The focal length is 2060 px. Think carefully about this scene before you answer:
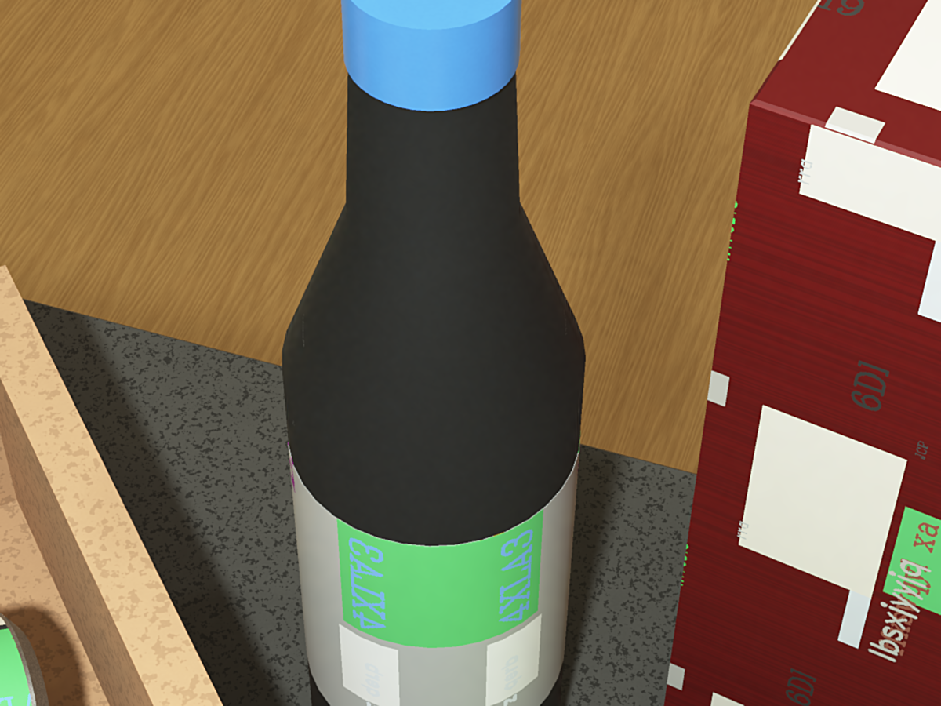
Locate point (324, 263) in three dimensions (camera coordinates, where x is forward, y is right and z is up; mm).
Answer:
(386, -27, 17)

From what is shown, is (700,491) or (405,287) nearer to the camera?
(405,287)

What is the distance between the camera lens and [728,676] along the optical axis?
0.491 metres

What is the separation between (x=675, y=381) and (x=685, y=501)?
1.279 m

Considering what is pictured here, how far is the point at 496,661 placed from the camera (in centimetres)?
43.9

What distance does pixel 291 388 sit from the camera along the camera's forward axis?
39.8cm

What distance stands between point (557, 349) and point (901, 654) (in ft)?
0.394

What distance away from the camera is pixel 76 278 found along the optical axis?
1911 millimetres

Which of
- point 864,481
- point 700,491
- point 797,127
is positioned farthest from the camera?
point 700,491

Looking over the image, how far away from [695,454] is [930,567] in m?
1.349

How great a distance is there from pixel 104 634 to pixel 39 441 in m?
0.047

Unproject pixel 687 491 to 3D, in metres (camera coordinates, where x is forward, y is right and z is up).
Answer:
(0.560, 0.059, -0.038)

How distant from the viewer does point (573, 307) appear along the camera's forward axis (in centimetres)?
189.0

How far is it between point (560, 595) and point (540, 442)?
63mm

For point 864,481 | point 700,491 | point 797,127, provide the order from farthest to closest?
point 700,491, point 864,481, point 797,127

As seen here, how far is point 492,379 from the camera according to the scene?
380mm

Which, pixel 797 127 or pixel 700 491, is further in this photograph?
pixel 700 491

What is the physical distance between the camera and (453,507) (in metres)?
0.395

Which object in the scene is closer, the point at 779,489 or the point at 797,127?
the point at 797,127

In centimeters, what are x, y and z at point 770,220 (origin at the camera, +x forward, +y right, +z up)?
(38.5, 5.6, 2.5)

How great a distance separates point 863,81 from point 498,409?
0.089m

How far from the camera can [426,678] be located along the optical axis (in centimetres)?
43.8

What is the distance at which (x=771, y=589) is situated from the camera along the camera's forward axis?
46.0 cm
